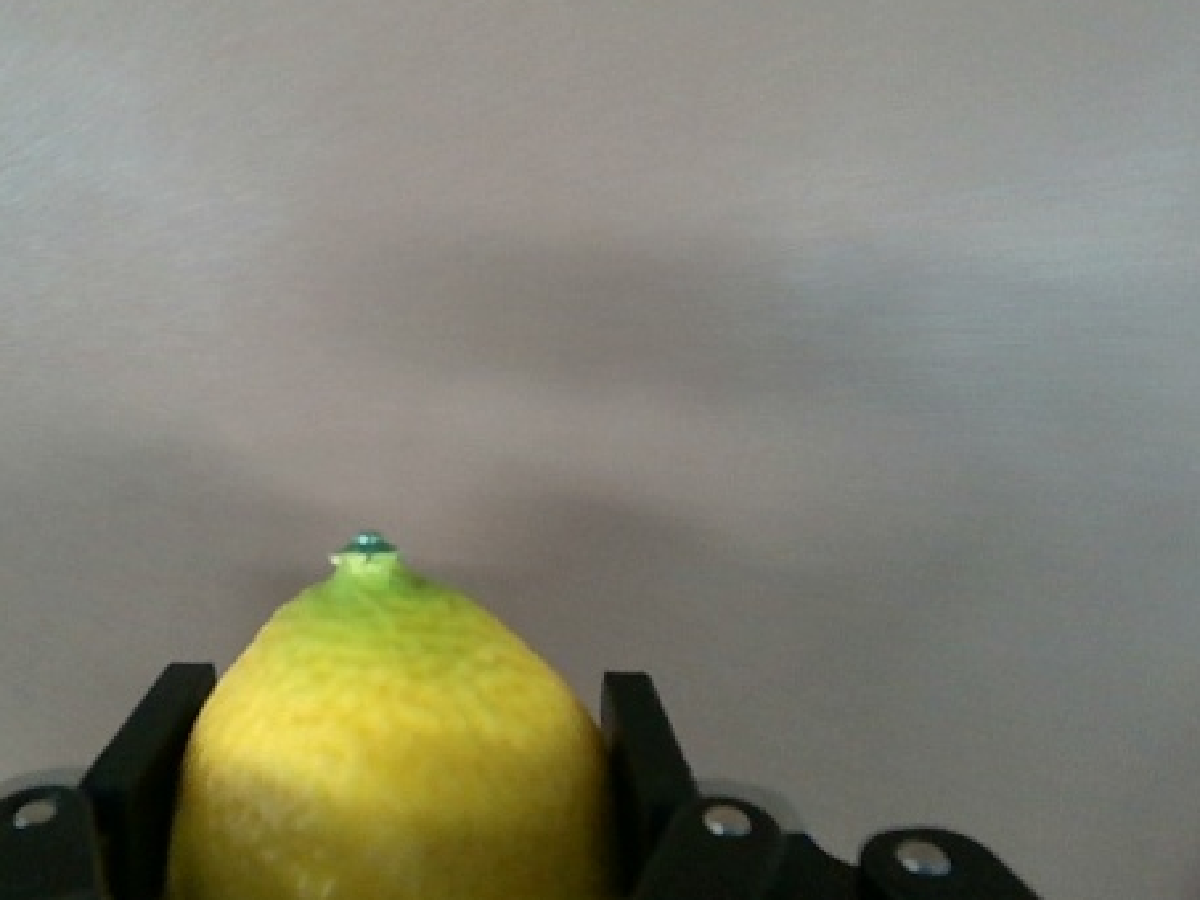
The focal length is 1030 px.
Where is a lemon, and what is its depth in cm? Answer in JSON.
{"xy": [396, 798], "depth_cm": 11.2}
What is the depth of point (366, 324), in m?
0.220
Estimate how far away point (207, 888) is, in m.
0.114
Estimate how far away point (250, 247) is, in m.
0.217
